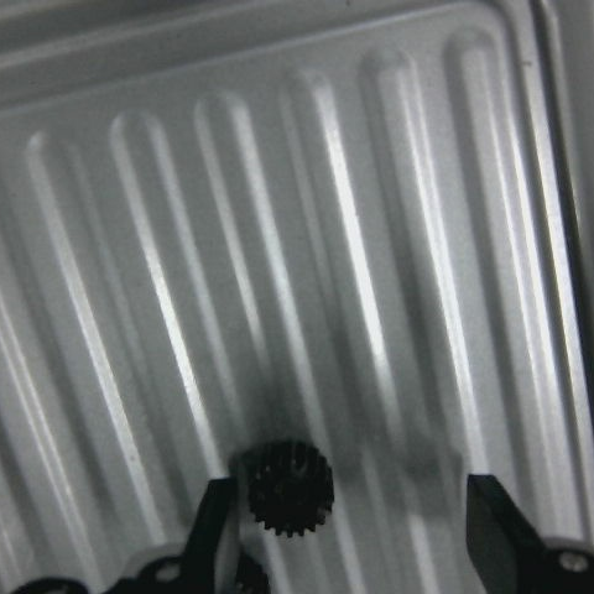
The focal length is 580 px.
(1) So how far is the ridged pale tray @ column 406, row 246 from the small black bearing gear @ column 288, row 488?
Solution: 67 mm
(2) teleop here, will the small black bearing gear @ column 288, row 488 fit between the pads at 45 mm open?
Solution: yep
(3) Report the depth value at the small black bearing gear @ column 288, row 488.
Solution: 145 mm
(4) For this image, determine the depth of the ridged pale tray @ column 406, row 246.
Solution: 143 mm
